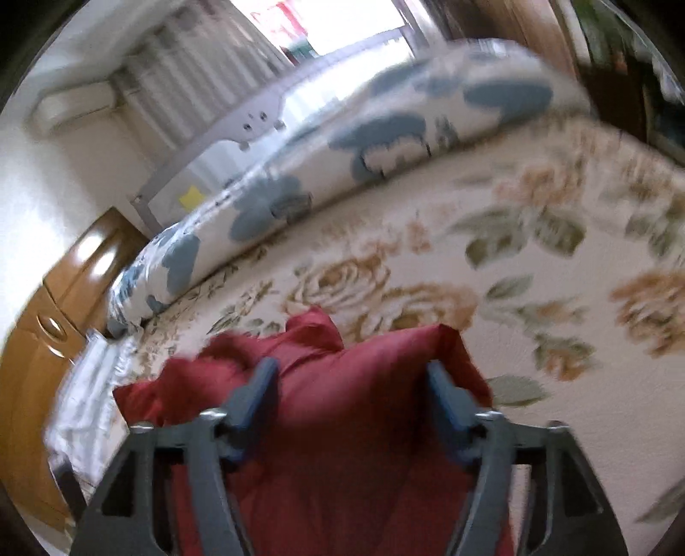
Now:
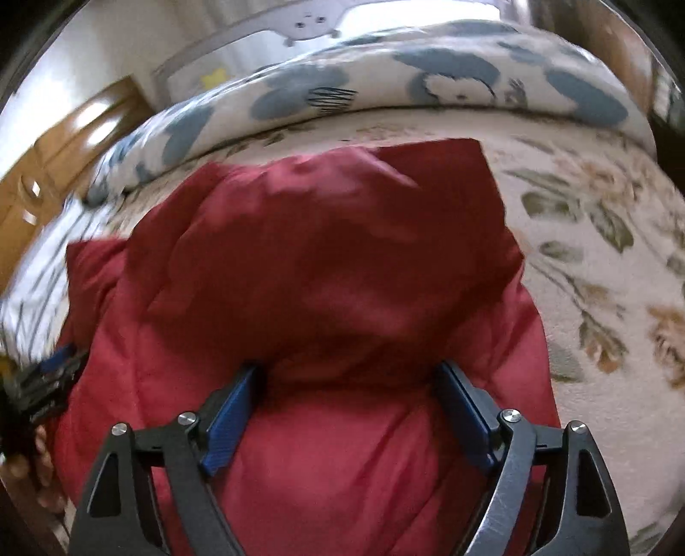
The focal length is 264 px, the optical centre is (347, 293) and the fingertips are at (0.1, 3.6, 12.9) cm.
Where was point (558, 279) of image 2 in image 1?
[508, 317]
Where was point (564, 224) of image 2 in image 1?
[509, 258]
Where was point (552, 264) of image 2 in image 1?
[500, 306]
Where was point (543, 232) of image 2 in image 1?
[489, 277]
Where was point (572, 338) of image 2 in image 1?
[529, 365]
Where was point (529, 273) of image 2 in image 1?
[478, 325]
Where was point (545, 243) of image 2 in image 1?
[492, 288]
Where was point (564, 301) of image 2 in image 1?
[515, 336]
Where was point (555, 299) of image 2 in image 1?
[506, 338]
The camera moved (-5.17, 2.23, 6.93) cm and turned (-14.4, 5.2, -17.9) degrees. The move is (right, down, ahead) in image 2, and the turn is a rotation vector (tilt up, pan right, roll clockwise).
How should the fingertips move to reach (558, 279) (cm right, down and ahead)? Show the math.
Same point in image 1: (508, 317)
Lens distortion: too large to triangulate
Depth by eye: about 17.5 cm
Right of the camera: about 18.4 cm
Down from the camera: about -1.2 cm
Offset = (right, down, depth) - fingertips = (18.4, -1.2, 17.5) - (0.1, 3.6, 12.9) = (18.3, -4.8, 4.6) cm
Between the fingers? no
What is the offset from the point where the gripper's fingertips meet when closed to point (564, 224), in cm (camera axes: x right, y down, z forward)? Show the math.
Same point in image 1: (509, 258)
Lens distortion: too large to triangulate
Depth by eye: about 20.3 cm
Right of the camera: about 23.1 cm
Down from the camera: about -7.3 cm
Offset = (right, down, depth) - fingertips = (23.1, -7.3, 20.3) - (0.1, 3.6, 12.9) = (23.0, -10.9, 7.4) cm
Between the fingers? no
